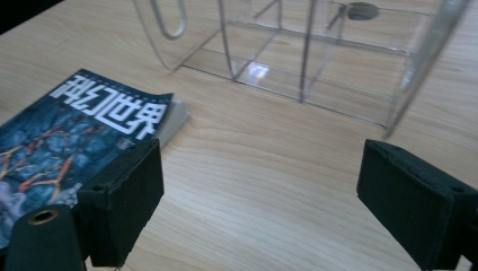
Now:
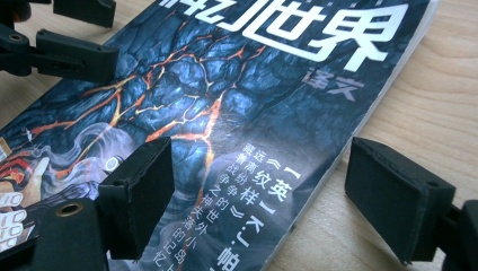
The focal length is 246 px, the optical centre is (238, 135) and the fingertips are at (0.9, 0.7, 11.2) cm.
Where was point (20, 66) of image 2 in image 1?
out of view
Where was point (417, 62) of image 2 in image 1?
[182, 131]
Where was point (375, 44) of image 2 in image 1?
[153, 124]
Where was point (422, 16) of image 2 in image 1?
[171, 111]
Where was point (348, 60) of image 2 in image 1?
[139, 133]
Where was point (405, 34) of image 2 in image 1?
[163, 120]
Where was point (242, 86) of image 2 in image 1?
[85, 150]
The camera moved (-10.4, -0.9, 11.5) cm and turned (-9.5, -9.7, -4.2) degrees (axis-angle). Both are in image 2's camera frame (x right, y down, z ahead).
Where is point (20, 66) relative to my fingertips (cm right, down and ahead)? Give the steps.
Same point in image 1: out of view, so can't triangulate
Depth by eye ≈ 12.7 cm
Right of the camera ≈ -11.4 cm
Down from the camera ≈ -3.6 cm
Offset = (right, down, depth) − fingertips = (-11.4, -3.6, 12.7) − (0.9, 0.7, 11.2) = (-12.3, -4.3, 1.5) cm
Is that point where the fingertips would close? no
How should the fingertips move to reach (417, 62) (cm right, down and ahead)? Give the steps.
Same point in image 1: (182, 131)
Lens distortion: small
With the camera's turn undone = (182, 131) rotated by (9.5, 9.7, 4.2) degrees = (226, 88)
Parallax in x = 226 − 417 = -191 px
Pixels from centre = 226 − 238 = -12 px
Depth = (focal length × move right − pixels from centre × move ahead) ÷ parallax = (246 × (-10.4) − (-12) × 11.5) ÷ (-191) = (-2558.4 − (-138)) ÷ (-191) = -2420.4 ÷ (-191) = 12.7 cm
Right of the camera ≈ 9.4 cm
Down from the camera ≈ -3.8 cm
Offset = (right, down, depth) − fingertips = (9.4, -3.8, 12.7) − (0.9, 0.7, 11.2) = (8.5, -4.5, 1.5) cm
Is that point where the fingertips would close? no
